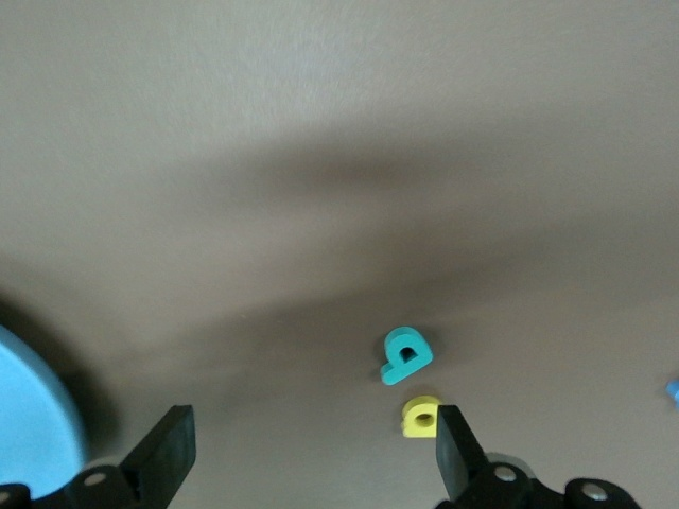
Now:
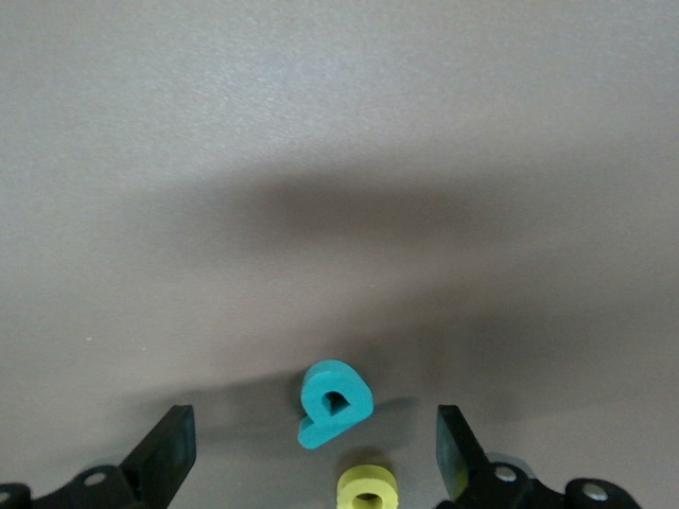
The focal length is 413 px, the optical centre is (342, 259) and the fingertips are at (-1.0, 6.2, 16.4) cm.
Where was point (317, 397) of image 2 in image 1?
[396, 351]
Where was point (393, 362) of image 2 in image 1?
[444, 321]
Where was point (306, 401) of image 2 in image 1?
[388, 353]
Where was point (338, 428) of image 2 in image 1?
[410, 371]
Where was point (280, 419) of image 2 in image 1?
[367, 365]
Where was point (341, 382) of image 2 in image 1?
[411, 341]
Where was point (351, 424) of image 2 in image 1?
[418, 368]
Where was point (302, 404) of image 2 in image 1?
[386, 355]
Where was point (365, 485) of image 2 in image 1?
[423, 408]
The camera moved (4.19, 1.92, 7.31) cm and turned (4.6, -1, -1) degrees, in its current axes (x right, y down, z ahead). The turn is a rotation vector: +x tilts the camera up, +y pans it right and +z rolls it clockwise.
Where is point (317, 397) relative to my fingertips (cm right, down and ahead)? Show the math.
In image 1: (396, 351)
Lens distortion: small
With the camera's turn undone = (396, 351) rotated by (-4.6, 1, 1) degrees = (403, 388)
Shift in x = 403 - 317 = 86 px
Pixels from centre = 403 - 342 = 61 px
Depth = (focal length * move right - pixels from centre * move ahead) / shift = (413 * 4.19 - 61 * 7.31) / 86 = (1730.47 - 445.91) / 86 = 1284.56 / 86 = 14.9 cm
Right of the camera = (x - centre x) * depth / focal length = (317 - 342) * 14.9 / 413 = -0.9 cm
Down from the camera = (y - centre y) * depth / focal length = (397 - 259) * 14.9 / 413 = 5.0 cm
Offset = (right, down, depth) - fingertips = (-0.9, 5.0, 14.9) - (-1.0, 6.2, 16.4) = (0.1, -1.2, -1.5) cm
Between the fingers? maybe
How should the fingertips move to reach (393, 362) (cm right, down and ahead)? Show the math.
In image 1: (444, 321)
Lens distortion: small
With the camera's turn undone = (444, 321) rotated by (-4.6, 1, 1) degrees = (452, 358)
Shift in x = 452 - 393 = 59 px
Pixels from centre = 452 - 342 = 110 px
Depth = (focal length * move right - pixels from centre * move ahead) / shift = (413 * 4.19 - 110 * 7.31) / 59 = (1730.47 - 804.1) / 59 = 926.37 / 59 = 15.7 cm
Right of the camera = (x - centre x) * depth / focal length = (393 - 342) * 15.7 / 413 = 1.9 cm
Down from the camera = (y - centre y) * depth / focal length = (362 - 259) * 15.7 / 413 = 3.9 cm
Offset = (right, down, depth) - fingertips = (1.9, 3.9, 15.7) - (-1.0, 6.2, 16.4) = (2.9, -2.3, -0.7) cm
Between the fingers? no
